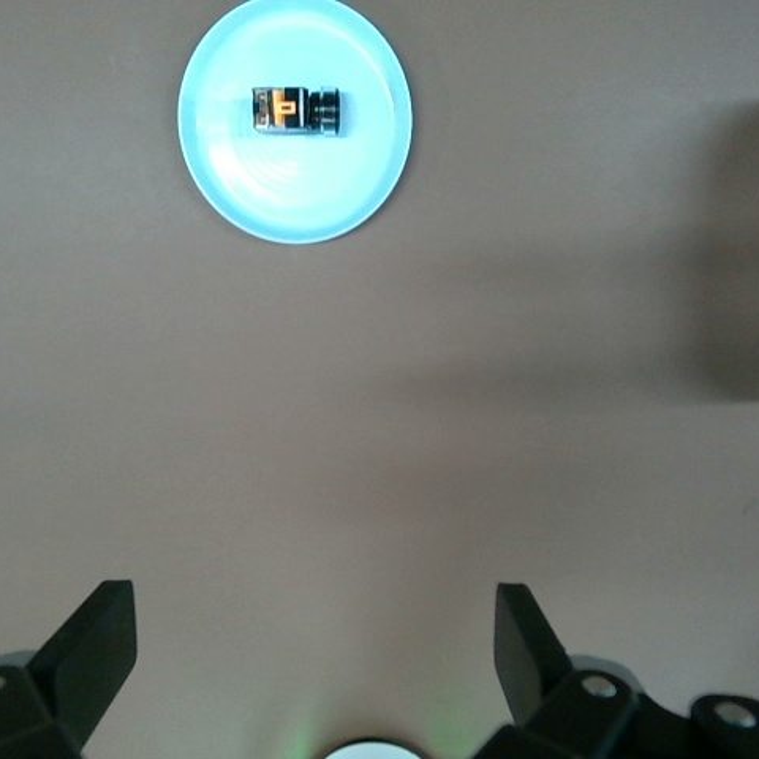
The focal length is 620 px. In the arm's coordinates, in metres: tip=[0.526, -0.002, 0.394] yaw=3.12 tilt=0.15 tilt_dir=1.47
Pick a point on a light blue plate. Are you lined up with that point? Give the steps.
Light blue plate: at (286, 188)
Spot straight below the gripper: (345, 349)
Gap right in the image ≈ -0.045 m
Gap up in the image ≈ 0.138 m
Image right, in the arm's axes = (cos(yaw), sin(yaw)) = (cos(3.12), sin(3.12)) = (-1.000, 0.022)
Image up, in the arm's axes = (-sin(yaw), cos(yaw)) = (-0.022, -1.000)
Move = gap right × image right + gap up × image up = -0.045 × (-1.000, 0.022) + 0.138 × (-0.022, -1.000) = (0.042, -0.139) m
Target = tip + move = (0.526, -0.002) + (0.042, -0.139) = (0.568, -0.141) m
Distance to move = √(0.042² + (-0.139)²) = 0.145 m
Lined up (within 0.02 m)? 0.145 ≥ 0.02, so no
